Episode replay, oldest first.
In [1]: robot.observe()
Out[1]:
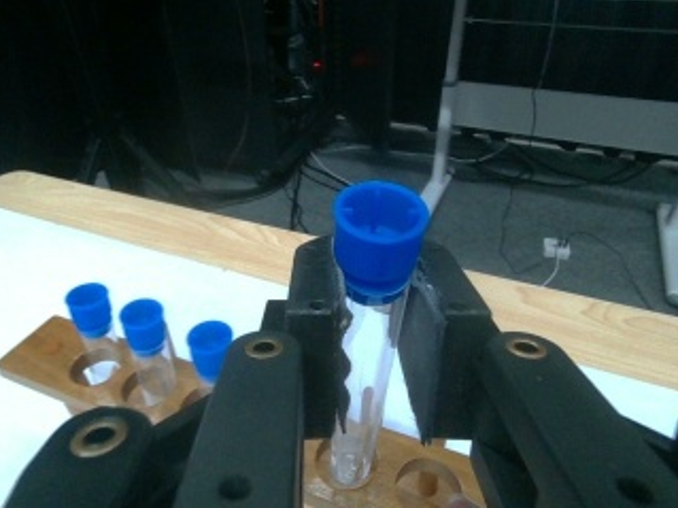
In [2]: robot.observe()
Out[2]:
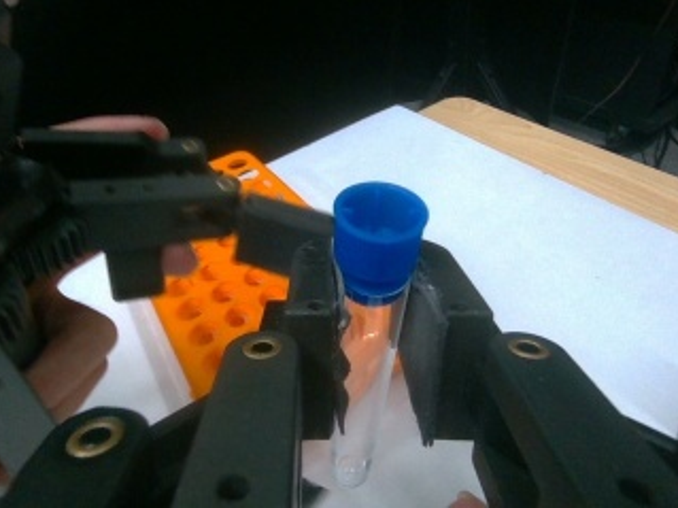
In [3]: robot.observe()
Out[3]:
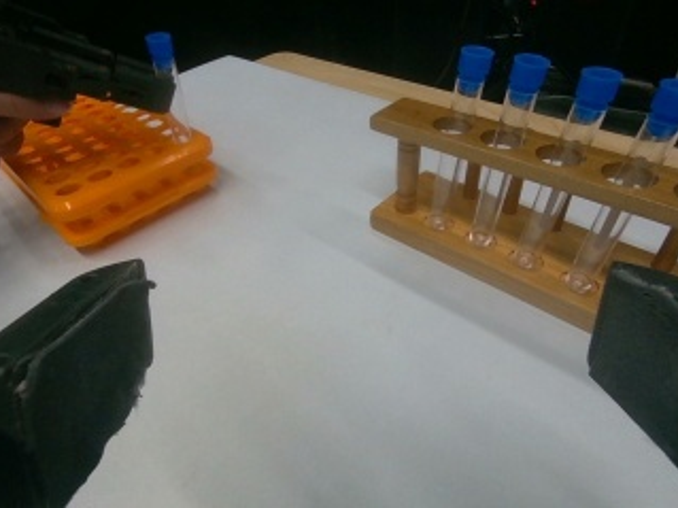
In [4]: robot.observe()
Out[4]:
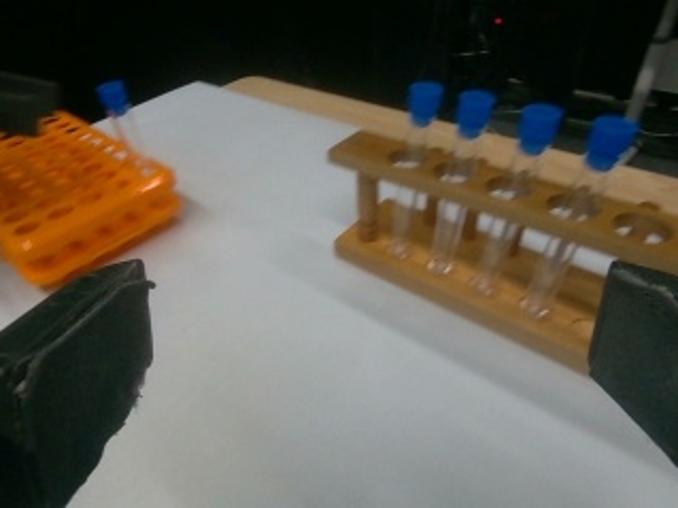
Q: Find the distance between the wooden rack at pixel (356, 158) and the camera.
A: 0.27 metres
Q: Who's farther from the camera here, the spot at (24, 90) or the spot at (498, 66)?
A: The spot at (498, 66)
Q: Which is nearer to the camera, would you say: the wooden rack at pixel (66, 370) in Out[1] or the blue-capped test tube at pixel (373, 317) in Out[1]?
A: The blue-capped test tube
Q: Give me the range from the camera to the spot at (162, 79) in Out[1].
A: 1.40 metres
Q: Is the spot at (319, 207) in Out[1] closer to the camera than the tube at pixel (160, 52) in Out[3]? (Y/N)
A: N
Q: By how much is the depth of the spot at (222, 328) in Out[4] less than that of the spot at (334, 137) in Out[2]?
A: 0.21 metres
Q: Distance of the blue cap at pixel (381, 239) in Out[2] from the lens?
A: 0.06 metres
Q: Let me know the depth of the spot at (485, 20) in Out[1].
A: 1.44 metres
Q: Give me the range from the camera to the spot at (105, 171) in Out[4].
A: 0.36 metres
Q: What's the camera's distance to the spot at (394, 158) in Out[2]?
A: 0.46 metres
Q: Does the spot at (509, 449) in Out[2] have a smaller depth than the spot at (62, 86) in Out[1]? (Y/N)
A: Y
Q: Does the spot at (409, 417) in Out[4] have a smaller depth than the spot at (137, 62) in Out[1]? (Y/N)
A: Y
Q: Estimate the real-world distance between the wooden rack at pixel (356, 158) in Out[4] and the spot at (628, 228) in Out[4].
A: 0.14 metres
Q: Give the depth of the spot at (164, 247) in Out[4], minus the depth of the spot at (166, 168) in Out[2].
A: 0.21 metres
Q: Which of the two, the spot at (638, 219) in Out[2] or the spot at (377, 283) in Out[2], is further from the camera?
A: The spot at (638, 219) in Out[2]
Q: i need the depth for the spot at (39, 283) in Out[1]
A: 0.38 metres
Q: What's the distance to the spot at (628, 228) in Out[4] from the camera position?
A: 0.22 metres
